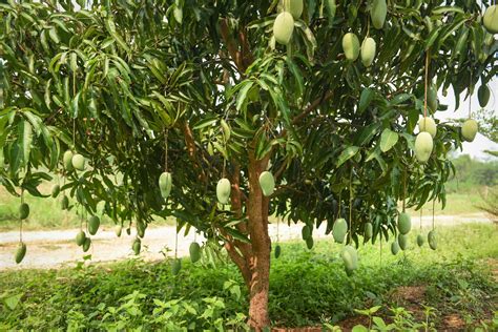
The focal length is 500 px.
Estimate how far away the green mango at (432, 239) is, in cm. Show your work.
Endpoints: (432, 230), (432, 249)
Physical size ≈ 7.4 cm
Size in the image = 249 − 230 = 19 px
Depth = focal length × physical size ÷ size in the image = 500 × 7.4 ÷ 19 = 194.7 cm
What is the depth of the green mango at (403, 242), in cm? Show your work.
Endpoints: (402, 234), (401, 249)
Physical size ≈ 5.2 cm
Size in the image = √((402 − 401)² + (249 − 234)²) = 15 px
Depth = focal length × physical size ÷ size in the image = 500 × 5.2 ÷ 15 = 173.3 cm
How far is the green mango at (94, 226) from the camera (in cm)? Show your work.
Endpoints: (95, 215), (92, 235)
Physical size ≈ 7.2 cm
Size in the image = √((95 − 92)² + (235 − 215)²) = 20 px
Depth = focal length × physical size ÷ size in the image = 500 × 7.2 ÷ 20 = 180.0 cm
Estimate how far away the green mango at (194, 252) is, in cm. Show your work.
Endpoints: (193, 241), (195, 262)
Physical size ≈ 6.9 cm
Size in the image = √((195 − 193)² + (262 − 241)²) = 21 px
Depth = focal length × physical size ÷ size in the image = 500 × 6.9 ÷ 21 = 164.3 cm
